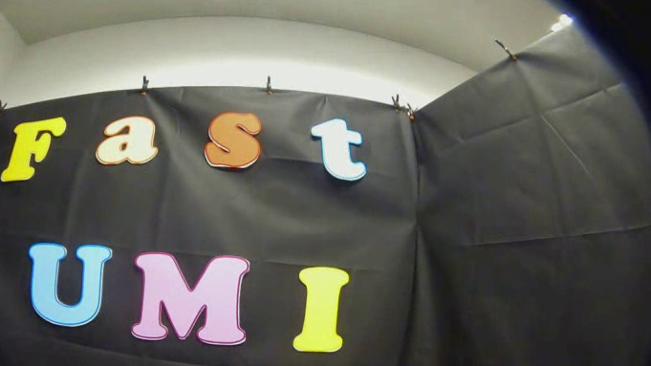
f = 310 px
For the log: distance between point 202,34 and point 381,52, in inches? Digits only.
37.1
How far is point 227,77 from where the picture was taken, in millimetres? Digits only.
1250
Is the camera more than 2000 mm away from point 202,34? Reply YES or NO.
NO
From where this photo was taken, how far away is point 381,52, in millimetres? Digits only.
1618
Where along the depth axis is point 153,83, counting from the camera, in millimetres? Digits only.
1163
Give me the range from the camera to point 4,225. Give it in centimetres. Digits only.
68.3
